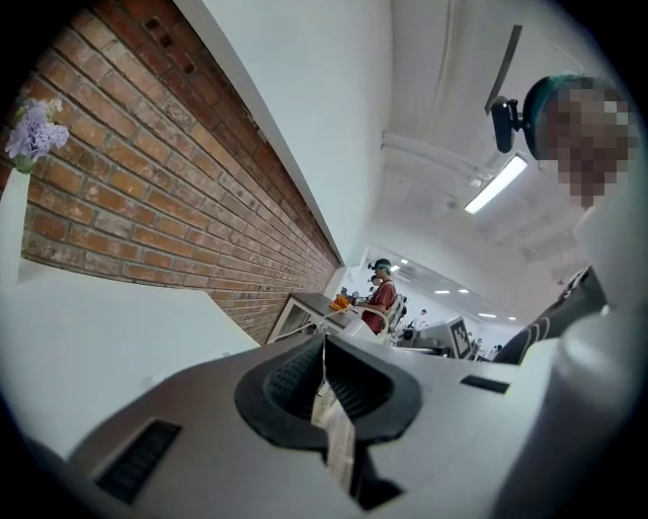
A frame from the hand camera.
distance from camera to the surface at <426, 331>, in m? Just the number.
0.20
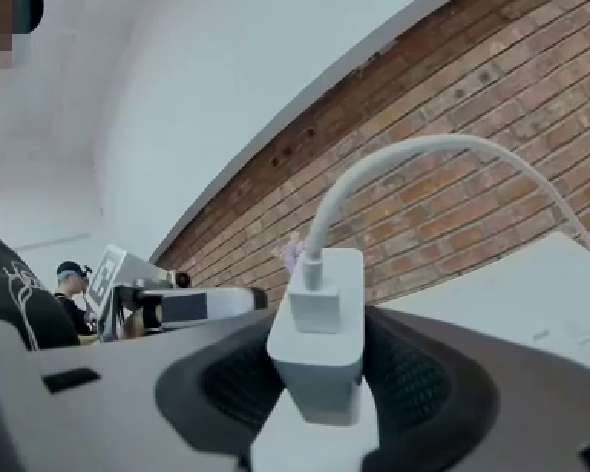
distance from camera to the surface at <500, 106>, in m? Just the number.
0.40
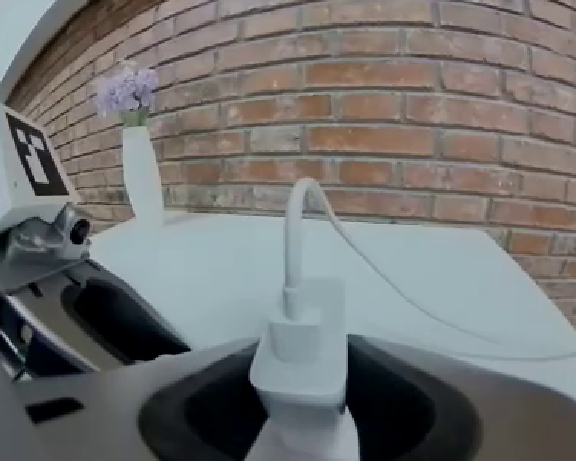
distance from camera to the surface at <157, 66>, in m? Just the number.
0.46
